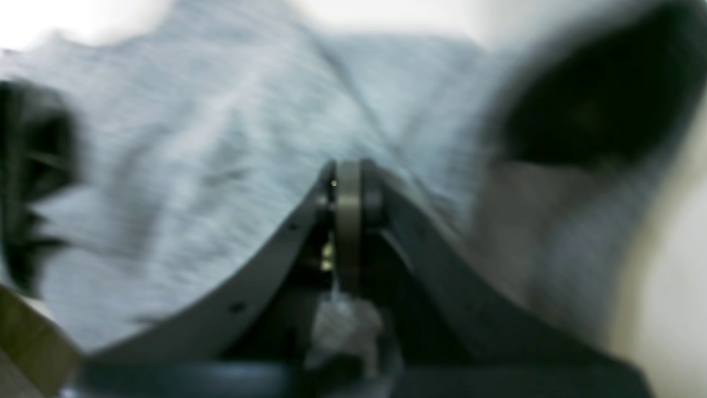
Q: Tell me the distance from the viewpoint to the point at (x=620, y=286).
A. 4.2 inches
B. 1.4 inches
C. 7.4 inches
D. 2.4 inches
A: A
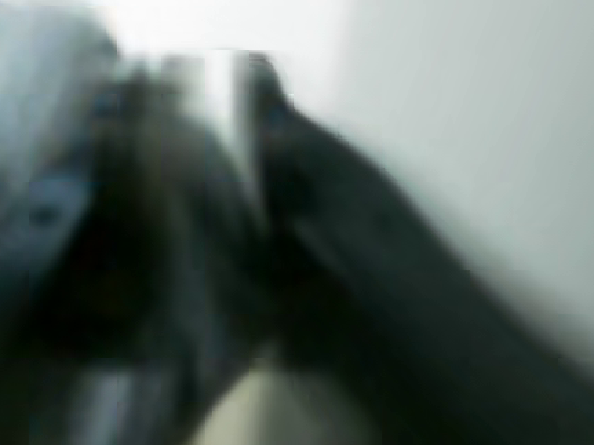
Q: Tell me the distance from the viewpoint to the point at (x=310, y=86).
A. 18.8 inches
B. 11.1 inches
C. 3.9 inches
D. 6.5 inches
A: B
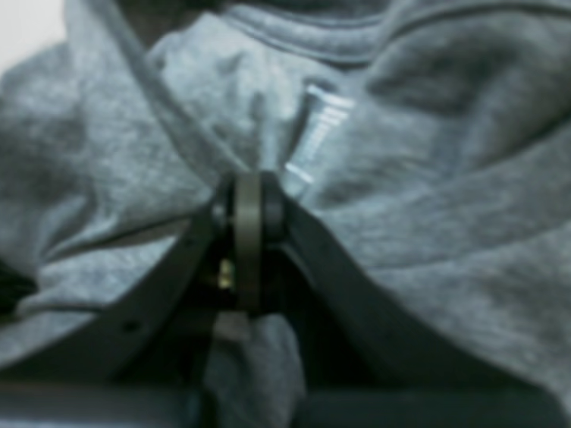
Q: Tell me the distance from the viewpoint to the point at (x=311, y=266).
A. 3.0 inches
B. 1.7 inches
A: A
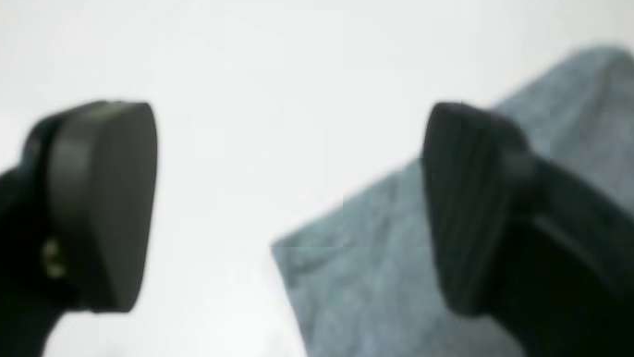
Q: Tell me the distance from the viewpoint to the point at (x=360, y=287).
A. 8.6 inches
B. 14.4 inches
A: A
